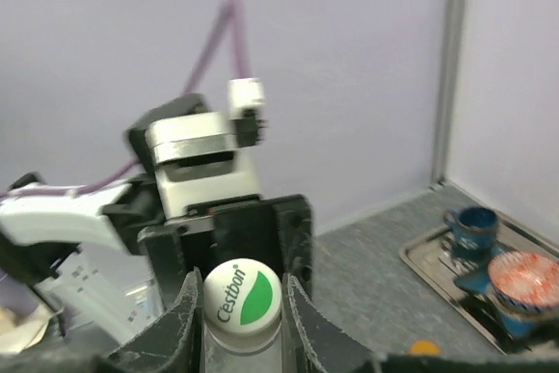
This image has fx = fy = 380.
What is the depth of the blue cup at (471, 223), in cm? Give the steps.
Real size ~ 9.1 cm
Edge pixels: (471, 207), (471, 250)
Size in the image = 250 - 207 = 43 px
Depth = focal length * real size / size in the image = 380 * 9.1 / 43 = 80.4 cm
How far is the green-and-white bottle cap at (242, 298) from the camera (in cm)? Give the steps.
Real size ~ 3.6 cm
Edge pixels: (242, 258), (242, 352)
Size in the image = 352 - 258 = 94 px
Depth = focal length * real size / size in the image = 380 * 3.6 / 94 = 14.6 cm
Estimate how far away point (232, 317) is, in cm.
13.5
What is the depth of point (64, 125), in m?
0.671
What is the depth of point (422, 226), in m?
0.868
